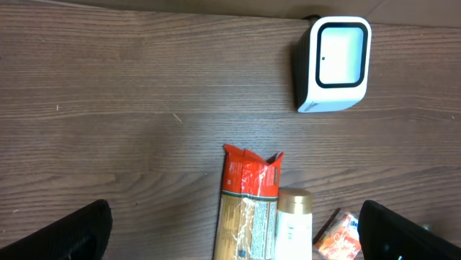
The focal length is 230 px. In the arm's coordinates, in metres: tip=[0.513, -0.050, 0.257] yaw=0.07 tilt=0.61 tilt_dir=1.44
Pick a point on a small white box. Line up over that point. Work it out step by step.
Small white box: at (332, 55)
Going straight down, the gripper lands at: (206, 178)
Offset right in the picture ≈ 0.163 m
Offset up in the picture ≈ 0.167 m
Picture right, in the arm's axes = (cos(yaw), sin(yaw)) = (cos(0.07), sin(0.07)) = (0.998, 0.070)
Picture up, in the arm's axes = (-sin(yaw), cos(yaw)) = (-0.070, 0.998)
Move = offset right × picture right + offset up × picture up = 0.163 × (0.998, 0.070) + 0.167 × (-0.070, 0.998) = (0.151, 0.178) m
Goal = tip + move = (0.513, -0.050) + (0.151, 0.178) = (0.664, 0.128) m
Distance to move = √(0.151² + 0.178²) = 0.233 m
Lined up before the move (within 0.02 m)? 0.233 ≥ 0.02, so no
